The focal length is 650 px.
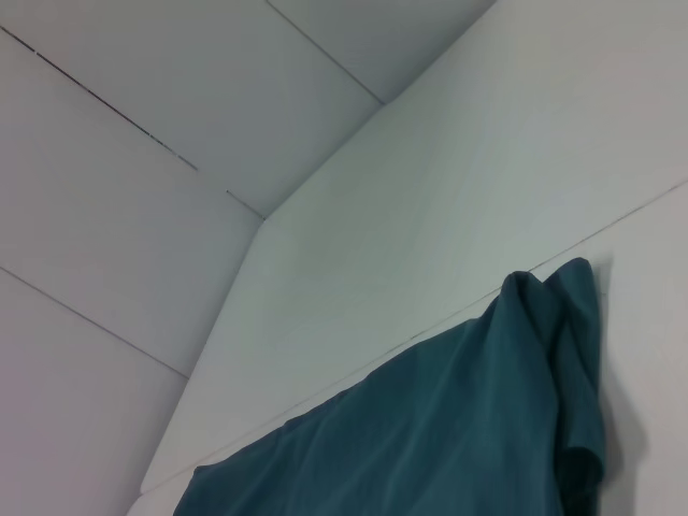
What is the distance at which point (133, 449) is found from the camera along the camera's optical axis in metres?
1.008

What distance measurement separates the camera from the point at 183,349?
3.699 ft

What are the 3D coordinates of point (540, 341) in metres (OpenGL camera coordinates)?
(0.106, -0.045, -0.365)

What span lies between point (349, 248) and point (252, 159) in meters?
0.480

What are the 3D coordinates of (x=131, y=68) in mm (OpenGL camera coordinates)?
(-369, 326, -1111)

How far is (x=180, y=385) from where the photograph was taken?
1098mm

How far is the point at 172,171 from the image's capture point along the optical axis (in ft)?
4.033

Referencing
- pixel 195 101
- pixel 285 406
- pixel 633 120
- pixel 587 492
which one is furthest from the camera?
pixel 195 101

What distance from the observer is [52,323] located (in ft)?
3.296

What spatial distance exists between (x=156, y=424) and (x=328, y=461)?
23.97 inches

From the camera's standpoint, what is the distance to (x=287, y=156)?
1.192 m

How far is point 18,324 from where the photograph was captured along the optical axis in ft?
3.185

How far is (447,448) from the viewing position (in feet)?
1.356

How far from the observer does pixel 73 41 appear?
3.583 ft

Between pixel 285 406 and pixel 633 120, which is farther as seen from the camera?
pixel 285 406

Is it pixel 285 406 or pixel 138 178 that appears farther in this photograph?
pixel 138 178

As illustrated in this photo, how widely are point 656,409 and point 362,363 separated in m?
0.310

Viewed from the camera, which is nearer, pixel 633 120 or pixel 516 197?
pixel 633 120

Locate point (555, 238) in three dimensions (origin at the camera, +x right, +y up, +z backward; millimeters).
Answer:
(144, 16, -460)

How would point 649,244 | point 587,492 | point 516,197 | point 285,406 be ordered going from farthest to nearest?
point 285,406
point 516,197
point 649,244
point 587,492

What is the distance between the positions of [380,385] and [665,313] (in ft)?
0.748

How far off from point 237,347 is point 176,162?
45.5 centimetres

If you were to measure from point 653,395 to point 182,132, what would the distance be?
40.64 inches
